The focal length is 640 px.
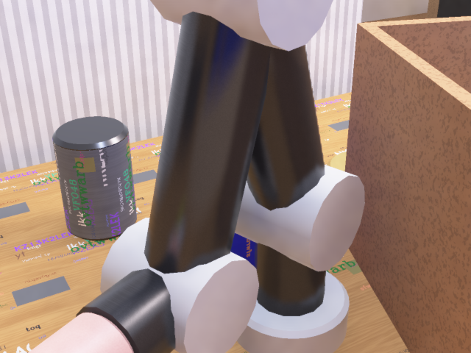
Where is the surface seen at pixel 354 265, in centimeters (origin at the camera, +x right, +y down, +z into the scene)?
(11.4, 8.6, 61.2)

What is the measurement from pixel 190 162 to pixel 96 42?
0.49m

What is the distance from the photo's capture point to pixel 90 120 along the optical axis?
649 millimetres

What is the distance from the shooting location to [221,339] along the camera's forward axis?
425 millimetres

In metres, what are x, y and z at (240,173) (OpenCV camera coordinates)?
(0.003, -0.002, 0.386)

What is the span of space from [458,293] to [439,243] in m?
0.04

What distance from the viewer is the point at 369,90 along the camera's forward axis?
54.1 centimetres

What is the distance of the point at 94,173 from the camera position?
0.61m

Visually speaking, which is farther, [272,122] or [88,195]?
[88,195]

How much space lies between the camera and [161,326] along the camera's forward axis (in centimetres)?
38.6

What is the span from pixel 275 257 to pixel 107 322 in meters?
0.15

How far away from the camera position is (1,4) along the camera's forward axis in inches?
28.96

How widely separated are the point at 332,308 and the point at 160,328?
0.17m

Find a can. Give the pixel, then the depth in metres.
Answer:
[96,176], 0.613 metres

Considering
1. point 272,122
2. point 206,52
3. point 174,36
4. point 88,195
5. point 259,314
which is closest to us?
point 206,52

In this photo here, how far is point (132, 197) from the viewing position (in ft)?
2.16

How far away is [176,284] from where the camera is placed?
1.304ft

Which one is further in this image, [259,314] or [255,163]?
[259,314]
